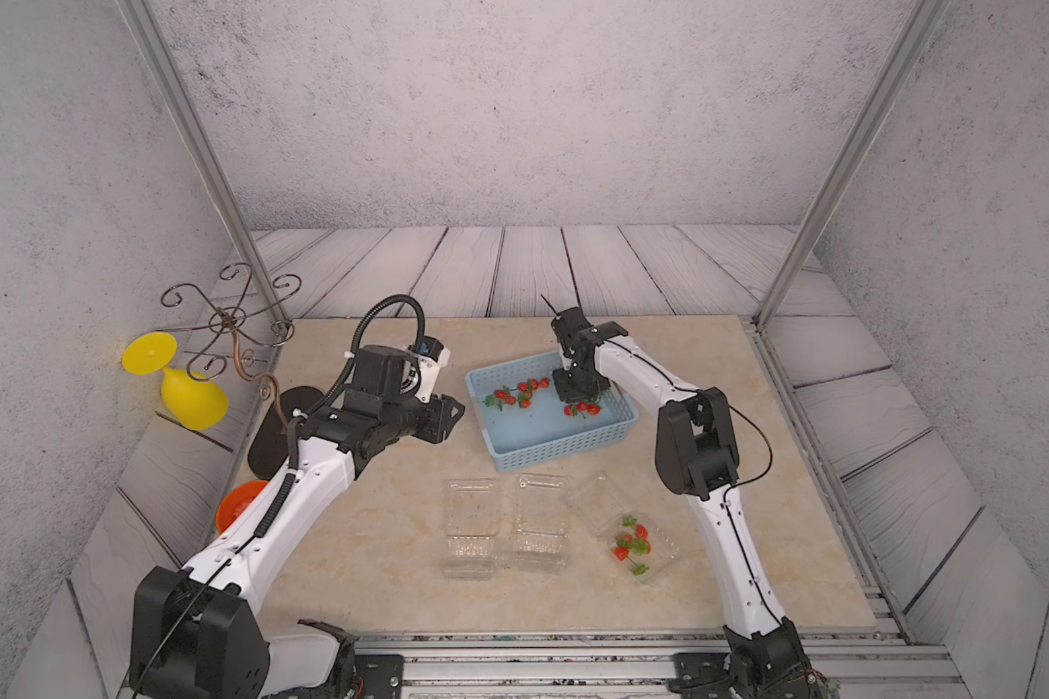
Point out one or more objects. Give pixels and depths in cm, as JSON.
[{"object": "dark wire jewellery stand", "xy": [231, 316], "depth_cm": 80.2}, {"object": "aluminium base rail", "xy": [443, 670], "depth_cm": 76.4}, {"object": "yellow plastic goblet", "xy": [194, 397], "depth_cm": 79.3}]
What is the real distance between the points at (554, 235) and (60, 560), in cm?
96.9
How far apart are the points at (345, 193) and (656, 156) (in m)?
0.612
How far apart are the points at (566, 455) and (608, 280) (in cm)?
44.8
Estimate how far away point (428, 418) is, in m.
0.724
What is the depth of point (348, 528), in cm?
90.7
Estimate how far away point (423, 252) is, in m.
1.123
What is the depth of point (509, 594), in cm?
83.2
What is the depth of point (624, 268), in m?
1.165
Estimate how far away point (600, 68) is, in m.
0.851
